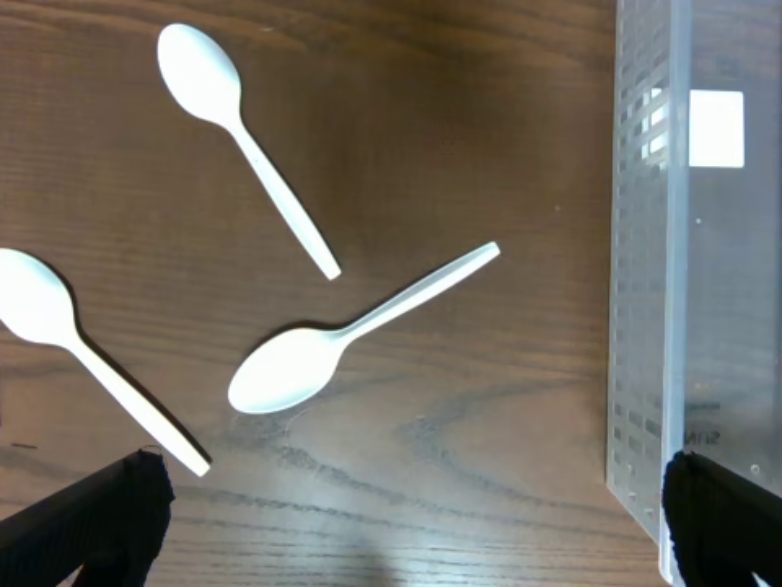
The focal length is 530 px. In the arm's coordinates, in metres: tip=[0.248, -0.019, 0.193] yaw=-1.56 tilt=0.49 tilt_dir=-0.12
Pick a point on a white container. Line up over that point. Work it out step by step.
White container: at (771, 276)
Spot straight below the gripper: (383, 364)
Gap right in the image ≈ 0.230 m
Gap up in the image ≈ 0.054 m
Image right, in the arm's axes = (cos(yaw), sin(yaw)) = (cos(-1.56), sin(-1.56)) = (0.011, -1.000)
Image up, in the arm's axes = (-sin(yaw), cos(yaw)) = (1.000, 0.011)
Move = gap right * image right + gap up * image up = 0.230 * (0.011, -1.000) + 0.054 * (1.000, 0.011) = (0.057, -0.229) m
New position = tip + move = (0.248, -0.019) + (0.057, -0.229) = (0.305, -0.248) m
Length of the move = sqrt(0.057^2 + (-0.229)^2) = 0.236 m
Lined up already (within 0.02 m)? 0.236 >= 0.02, so no
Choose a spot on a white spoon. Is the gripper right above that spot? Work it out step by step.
White spoon: at (28, 295)
Spot straight below the gripper: (383, 364)
Gap right in the image ≈ -0.196 m
Gap up in the image ≈ 0.036 m
Image right, in the arm's axes = (cos(yaw), sin(yaw)) = (cos(-1.56), sin(-1.56)) = (0.011, -1.000)
Image up, in the arm's axes = (-sin(yaw), cos(yaw)) = (1.000, 0.011)
Move = gap right * image right + gap up * image up = -0.196 * (0.011, -1.000) + 0.036 * (1.000, 0.011) = (0.034, 0.196) m
New position = tip + move = (0.248, -0.019) + (0.034, 0.196) = (0.282, 0.177) m
Length of the move = sqrt(0.034^2 + 0.196^2) = 0.199 m
Lined up (within 0.02 m)? 0.199 >= 0.02, so no
